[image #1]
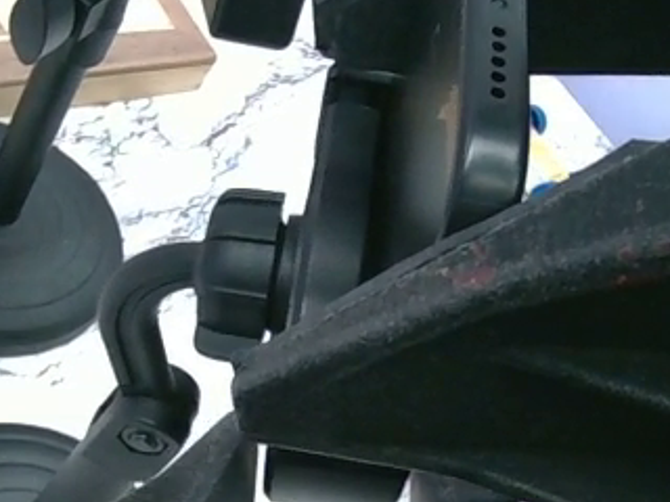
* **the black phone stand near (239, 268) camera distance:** 13.6 centimetres
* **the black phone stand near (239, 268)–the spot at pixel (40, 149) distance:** 20.0 centimetres
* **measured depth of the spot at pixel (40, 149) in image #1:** 30.9 centimetres
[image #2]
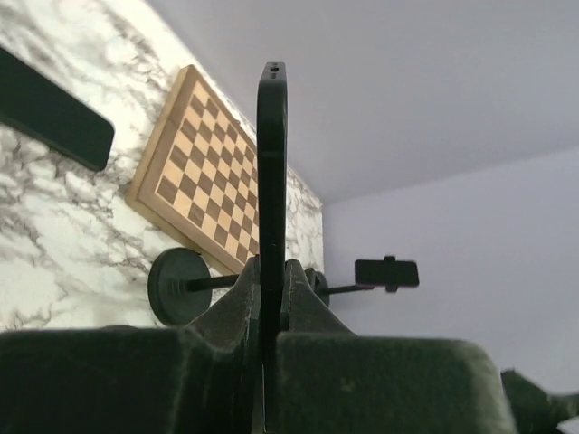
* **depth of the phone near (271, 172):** 9.3 centimetres
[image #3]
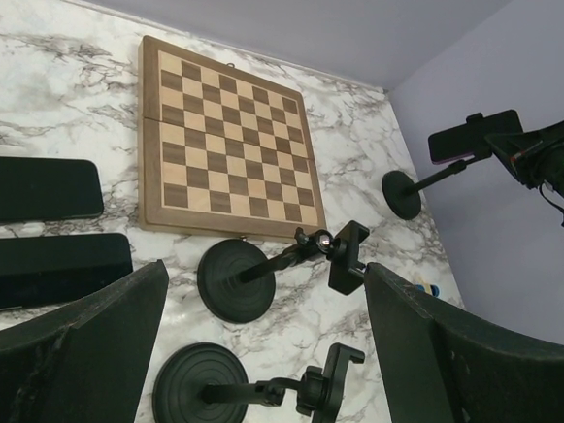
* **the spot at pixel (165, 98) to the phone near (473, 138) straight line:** 50.6 centimetres
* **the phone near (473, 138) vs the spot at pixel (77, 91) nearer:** the spot at pixel (77, 91)
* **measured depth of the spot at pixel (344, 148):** 76.5 centimetres
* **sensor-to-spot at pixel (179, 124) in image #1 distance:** 45.8 centimetres
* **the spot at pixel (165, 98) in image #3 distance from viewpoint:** 51.8 centimetres
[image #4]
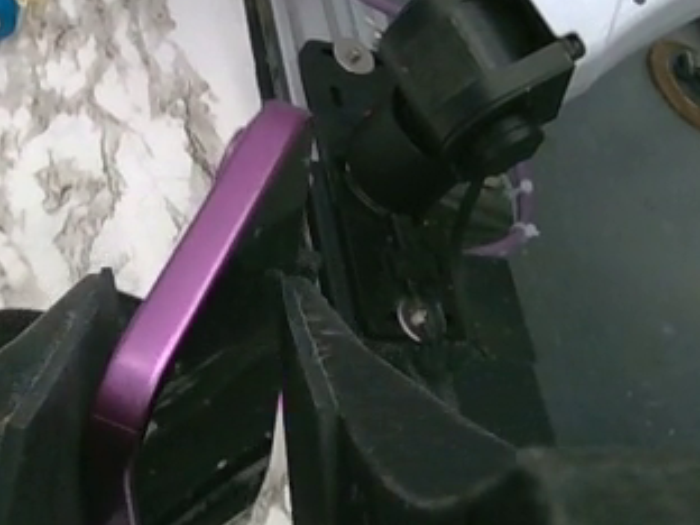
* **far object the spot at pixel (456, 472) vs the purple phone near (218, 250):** the purple phone near (218, 250)
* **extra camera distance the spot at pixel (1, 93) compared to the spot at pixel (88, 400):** 29.6 centimetres
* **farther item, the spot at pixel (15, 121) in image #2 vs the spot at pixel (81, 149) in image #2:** the spot at pixel (81, 149) in image #2
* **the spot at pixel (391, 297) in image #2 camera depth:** 94.3 centimetres
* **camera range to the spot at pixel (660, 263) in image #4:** 62.5 centimetres
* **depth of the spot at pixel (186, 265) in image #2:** 49.3 centimetres
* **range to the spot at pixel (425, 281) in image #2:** 92.1 centimetres
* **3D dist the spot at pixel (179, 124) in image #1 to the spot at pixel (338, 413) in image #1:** 38.4 centimetres
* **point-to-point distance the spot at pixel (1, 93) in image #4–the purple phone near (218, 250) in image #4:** 33.3 centimetres
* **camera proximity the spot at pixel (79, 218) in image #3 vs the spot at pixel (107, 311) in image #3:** the spot at pixel (107, 311) in image #3
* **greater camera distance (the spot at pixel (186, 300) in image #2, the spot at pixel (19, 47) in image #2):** the spot at pixel (186, 300) in image #2
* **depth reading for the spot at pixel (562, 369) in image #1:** 8.0 centimetres
